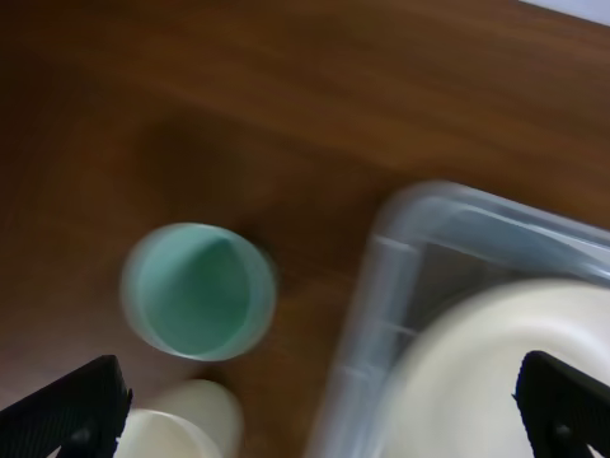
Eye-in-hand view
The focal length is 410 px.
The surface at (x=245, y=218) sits 31.9 cm from the camera.
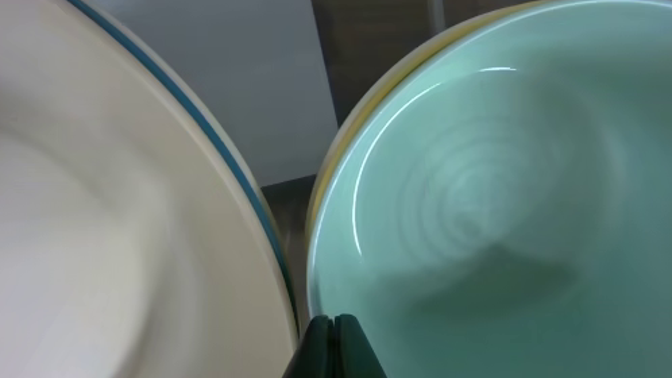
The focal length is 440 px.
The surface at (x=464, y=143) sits 13.1 cm from the camera.
